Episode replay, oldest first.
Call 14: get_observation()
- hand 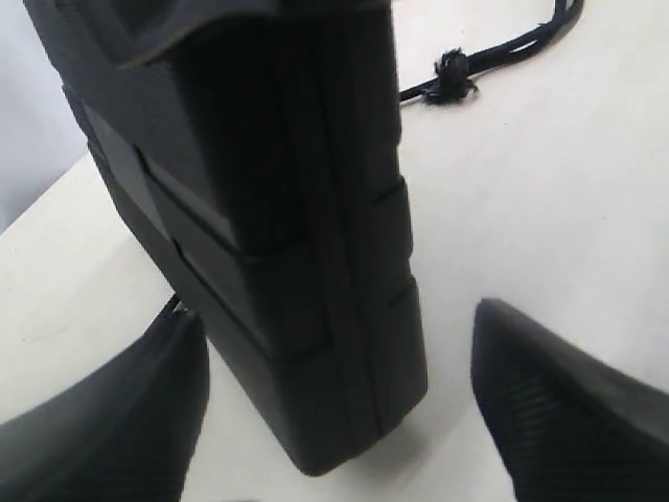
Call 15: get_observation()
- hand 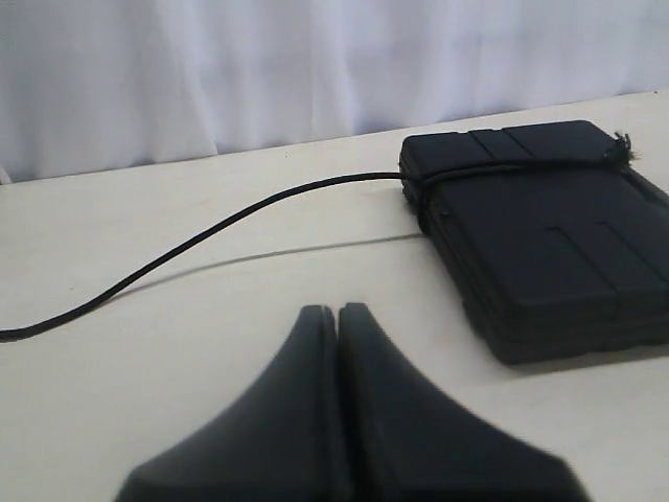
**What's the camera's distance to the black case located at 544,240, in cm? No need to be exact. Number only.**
39

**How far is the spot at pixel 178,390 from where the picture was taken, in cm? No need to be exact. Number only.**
35

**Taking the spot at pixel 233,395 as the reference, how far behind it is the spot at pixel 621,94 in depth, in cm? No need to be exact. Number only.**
46

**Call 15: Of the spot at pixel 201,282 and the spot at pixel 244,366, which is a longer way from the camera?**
spot at pixel 201,282

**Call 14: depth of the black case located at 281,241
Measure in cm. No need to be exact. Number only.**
13

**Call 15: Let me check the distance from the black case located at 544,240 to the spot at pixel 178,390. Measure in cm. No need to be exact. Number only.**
29

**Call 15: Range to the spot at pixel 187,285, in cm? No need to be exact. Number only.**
45

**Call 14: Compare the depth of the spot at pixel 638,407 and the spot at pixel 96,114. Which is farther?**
spot at pixel 96,114

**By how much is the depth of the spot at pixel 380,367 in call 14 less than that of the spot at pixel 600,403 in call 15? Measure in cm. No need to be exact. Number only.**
17

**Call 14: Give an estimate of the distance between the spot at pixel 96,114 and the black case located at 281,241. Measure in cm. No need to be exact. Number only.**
13

